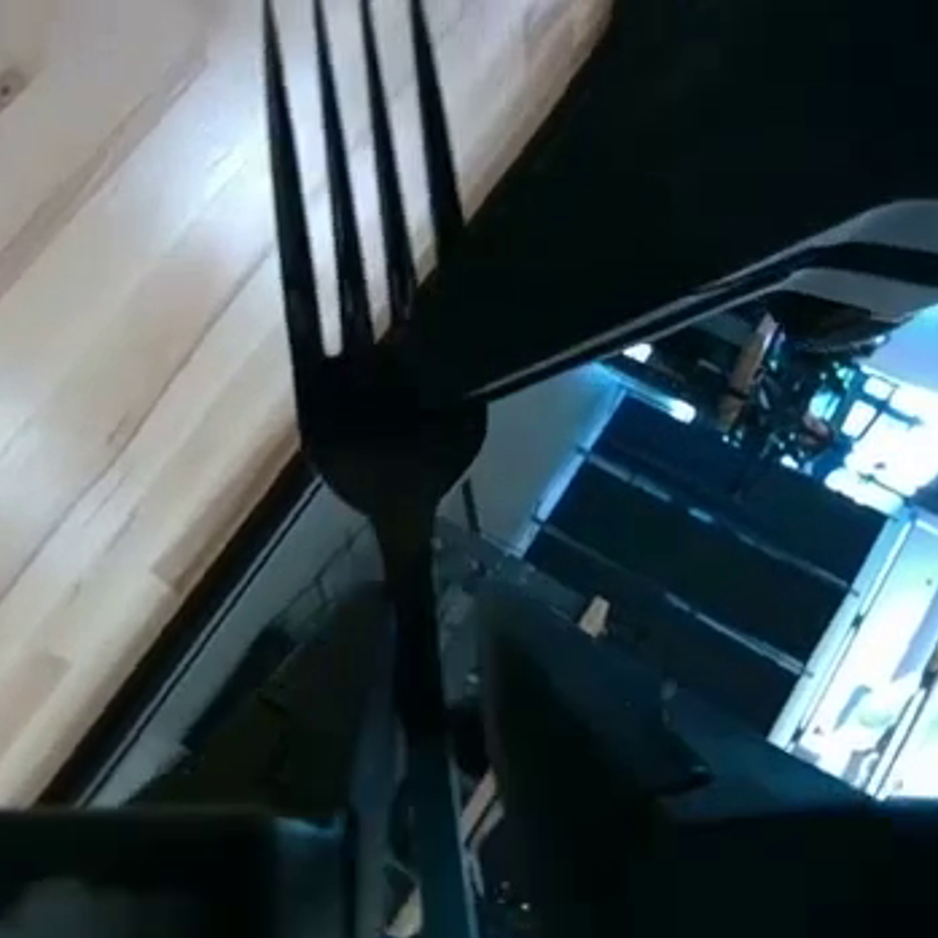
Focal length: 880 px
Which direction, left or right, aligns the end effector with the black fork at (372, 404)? Hmm, left.
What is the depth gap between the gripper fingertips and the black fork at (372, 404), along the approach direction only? Estimated 1.6 centimeters.
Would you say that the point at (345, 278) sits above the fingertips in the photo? Yes.
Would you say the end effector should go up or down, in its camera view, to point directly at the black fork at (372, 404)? Shift up.
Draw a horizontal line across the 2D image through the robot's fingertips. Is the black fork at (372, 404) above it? Yes.
